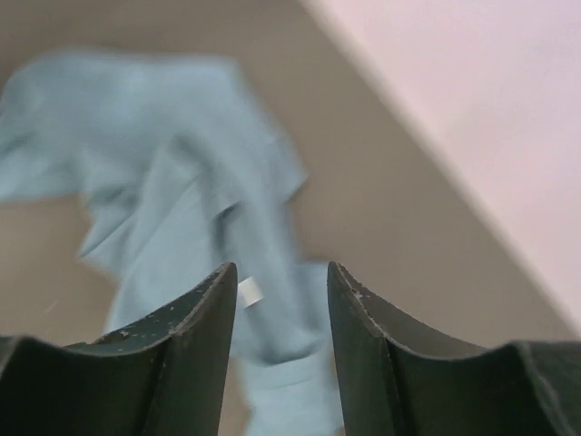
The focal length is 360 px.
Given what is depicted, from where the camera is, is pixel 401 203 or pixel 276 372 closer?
pixel 276 372

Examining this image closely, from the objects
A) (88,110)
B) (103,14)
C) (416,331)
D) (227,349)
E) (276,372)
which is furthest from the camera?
(103,14)

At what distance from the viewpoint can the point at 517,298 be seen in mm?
474

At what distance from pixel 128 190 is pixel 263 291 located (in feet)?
0.553

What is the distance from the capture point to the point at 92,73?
362 millimetres

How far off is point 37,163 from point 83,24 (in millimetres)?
183

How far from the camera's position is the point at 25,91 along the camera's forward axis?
34.1 centimetres

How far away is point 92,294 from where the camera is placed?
0.359m

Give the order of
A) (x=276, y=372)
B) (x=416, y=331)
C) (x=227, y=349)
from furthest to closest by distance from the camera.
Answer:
(x=276, y=372)
(x=227, y=349)
(x=416, y=331)

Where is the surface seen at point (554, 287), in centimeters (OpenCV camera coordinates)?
(34.7, 8.7, 46.2)

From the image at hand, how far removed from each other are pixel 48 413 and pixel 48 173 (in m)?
0.413

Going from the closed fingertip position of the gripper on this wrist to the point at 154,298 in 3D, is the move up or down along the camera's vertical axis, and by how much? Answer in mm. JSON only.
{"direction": "down", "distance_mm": 55}

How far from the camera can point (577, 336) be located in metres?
0.481

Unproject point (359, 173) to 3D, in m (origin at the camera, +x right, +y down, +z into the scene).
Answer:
(0.090, -0.062, 0.459)

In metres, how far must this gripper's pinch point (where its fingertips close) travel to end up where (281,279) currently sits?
0.200

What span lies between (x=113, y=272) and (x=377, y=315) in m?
0.317

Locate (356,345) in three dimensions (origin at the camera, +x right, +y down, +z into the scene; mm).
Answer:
(17, 32, 90)

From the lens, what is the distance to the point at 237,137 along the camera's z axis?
396 mm

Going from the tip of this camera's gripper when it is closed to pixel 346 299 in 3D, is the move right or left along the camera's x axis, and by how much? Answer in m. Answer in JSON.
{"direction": "right", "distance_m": 0.020}

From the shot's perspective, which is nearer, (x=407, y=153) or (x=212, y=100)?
(x=212, y=100)

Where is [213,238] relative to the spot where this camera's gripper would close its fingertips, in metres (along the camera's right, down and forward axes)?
(-0.073, -0.003, 0.207)

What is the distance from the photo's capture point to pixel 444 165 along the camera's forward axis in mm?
482

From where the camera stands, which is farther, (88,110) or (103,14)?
(103,14)

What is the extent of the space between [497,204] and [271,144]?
0.297 meters

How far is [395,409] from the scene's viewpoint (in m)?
0.061

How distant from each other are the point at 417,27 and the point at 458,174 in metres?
0.192

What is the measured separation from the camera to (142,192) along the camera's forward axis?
13.52 inches
